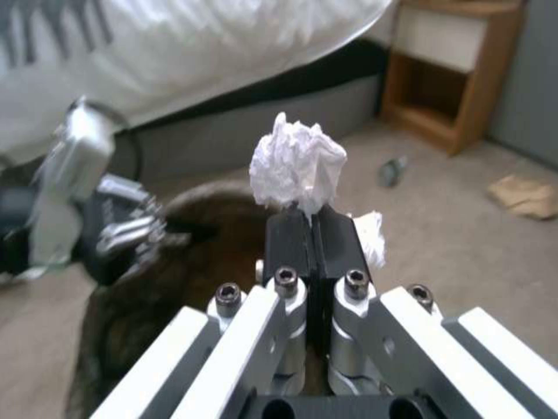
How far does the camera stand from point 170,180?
1.024 m

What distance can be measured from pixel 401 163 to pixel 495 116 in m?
0.666

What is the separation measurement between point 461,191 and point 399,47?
0.597 meters

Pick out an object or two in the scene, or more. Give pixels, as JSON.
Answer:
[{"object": "crumpled white scrap", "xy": [297, 161]}]

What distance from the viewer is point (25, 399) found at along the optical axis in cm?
51.7

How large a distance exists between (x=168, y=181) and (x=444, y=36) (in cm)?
118.6

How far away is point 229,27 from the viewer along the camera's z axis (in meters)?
0.837

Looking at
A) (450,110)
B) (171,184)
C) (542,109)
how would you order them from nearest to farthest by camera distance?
(171,184)
(542,109)
(450,110)

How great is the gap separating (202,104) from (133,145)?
24.8 cm

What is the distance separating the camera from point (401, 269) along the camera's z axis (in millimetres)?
797

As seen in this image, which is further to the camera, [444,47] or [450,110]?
[450,110]

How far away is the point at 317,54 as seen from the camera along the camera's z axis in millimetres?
1050

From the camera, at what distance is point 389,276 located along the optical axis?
0.775 meters

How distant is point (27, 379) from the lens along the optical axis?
0.541m

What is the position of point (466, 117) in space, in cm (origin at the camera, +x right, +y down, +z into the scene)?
(81.7, -29.4, 122.2)

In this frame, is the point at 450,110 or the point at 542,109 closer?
the point at 542,109

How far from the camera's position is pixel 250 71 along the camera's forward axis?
968 millimetres

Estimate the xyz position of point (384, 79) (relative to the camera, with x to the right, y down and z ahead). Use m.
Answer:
(0.540, -0.491, 1.445)
